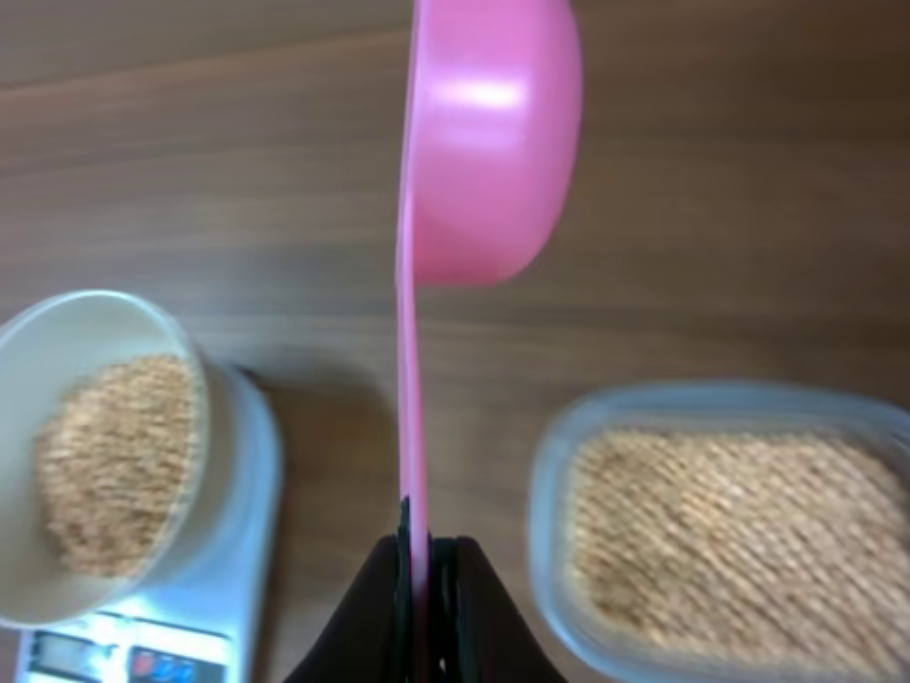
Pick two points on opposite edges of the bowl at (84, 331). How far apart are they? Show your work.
Real size ≈ 16.5 cm
Edge pixels: (9, 626), (119, 293)
Size in the image = √((119 - 9)² + (626 - 293)²) = 351 px
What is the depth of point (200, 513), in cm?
29.2
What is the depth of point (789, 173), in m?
0.345
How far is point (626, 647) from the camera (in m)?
0.246
